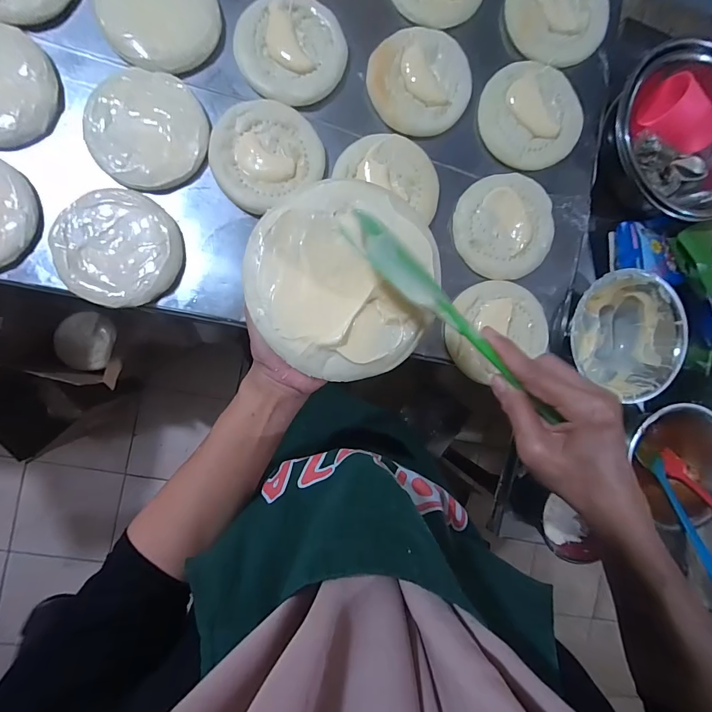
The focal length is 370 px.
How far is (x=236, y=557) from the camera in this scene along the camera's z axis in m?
0.228

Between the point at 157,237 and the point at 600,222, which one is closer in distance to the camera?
the point at 157,237

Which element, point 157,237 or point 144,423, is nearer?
point 157,237

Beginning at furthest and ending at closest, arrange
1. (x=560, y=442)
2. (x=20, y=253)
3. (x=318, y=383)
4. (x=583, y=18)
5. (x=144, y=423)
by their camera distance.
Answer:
(x=144, y=423)
(x=583, y=18)
(x=20, y=253)
(x=318, y=383)
(x=560, y=442)

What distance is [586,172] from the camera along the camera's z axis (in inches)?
21.83

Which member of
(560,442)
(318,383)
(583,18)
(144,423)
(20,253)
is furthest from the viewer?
(144,423)

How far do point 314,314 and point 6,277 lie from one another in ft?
1.525

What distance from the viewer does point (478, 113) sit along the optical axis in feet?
1.745

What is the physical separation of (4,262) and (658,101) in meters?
0.976

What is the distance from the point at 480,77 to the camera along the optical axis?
0.528m

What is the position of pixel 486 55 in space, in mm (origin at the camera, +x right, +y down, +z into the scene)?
(189, -434, 530)

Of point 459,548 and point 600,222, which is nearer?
point 459,548

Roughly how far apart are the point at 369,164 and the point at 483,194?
0.167 metres

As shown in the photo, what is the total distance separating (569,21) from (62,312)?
1118 mm

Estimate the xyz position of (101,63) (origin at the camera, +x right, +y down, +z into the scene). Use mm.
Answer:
(-324, -373, 468)

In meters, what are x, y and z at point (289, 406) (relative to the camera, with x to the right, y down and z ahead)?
(-0.054, 0.041, 0.299)

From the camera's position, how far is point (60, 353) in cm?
87.3

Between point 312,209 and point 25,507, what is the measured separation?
1579mm

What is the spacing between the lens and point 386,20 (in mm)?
518

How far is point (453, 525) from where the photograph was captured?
0.343 m

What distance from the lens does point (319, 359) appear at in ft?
0.893

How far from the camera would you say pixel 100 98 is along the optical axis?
46.6cm

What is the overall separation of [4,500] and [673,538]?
181.7cm
